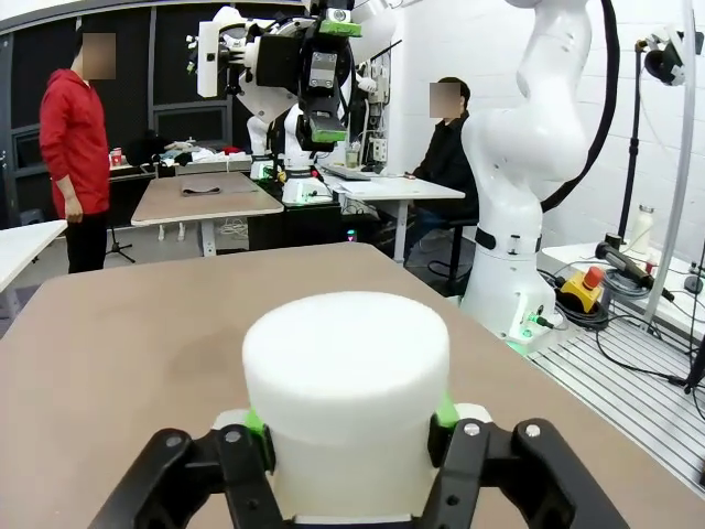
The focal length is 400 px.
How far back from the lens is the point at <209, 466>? Approximately 3.7 inches.
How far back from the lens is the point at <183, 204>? Approximately 62.2 inches.
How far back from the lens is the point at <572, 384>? Approximately 21.6 inches.
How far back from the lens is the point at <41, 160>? Approximately 129.8 inches.
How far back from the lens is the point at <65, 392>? Approximately 11.6 inches.
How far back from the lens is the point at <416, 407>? Approximately 3.8 inches.
